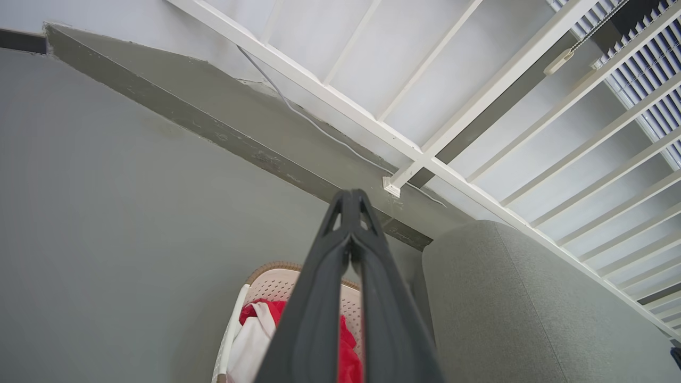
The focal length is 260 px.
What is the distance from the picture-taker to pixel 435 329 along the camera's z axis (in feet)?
1.84

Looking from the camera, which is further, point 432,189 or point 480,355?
point 432,189

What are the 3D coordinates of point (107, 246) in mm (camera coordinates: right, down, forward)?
(-391, 106, 424)

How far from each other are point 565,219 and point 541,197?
150 mm

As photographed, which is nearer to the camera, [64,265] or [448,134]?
[64,265]

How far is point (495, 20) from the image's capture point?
2.630 feet

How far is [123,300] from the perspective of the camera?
1.283ft

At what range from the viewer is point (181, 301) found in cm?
43.7

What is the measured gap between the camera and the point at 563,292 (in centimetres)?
49.4

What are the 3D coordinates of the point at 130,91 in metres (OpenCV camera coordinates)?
(-0.518, -0.227, 0.628)

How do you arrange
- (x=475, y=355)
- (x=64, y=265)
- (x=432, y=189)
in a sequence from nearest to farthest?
(x=64, y=265), (x=475, y=355), (x=432, y=189)

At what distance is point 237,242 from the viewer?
0.56m

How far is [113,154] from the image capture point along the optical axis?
528 mm

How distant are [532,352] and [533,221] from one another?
0.78 metres

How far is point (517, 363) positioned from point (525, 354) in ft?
0.07

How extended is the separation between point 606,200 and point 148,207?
146.2cm

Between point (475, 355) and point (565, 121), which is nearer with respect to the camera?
point (475, 355)

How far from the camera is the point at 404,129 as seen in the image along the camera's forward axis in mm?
1048

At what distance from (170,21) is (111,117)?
0.30 meters

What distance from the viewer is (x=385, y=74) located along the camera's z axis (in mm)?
926

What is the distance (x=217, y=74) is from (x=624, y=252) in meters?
1.76

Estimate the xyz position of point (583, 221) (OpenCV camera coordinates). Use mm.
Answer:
(989, 154, 1018)

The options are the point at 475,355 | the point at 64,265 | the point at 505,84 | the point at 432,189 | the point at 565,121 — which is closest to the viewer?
the point at 64,265
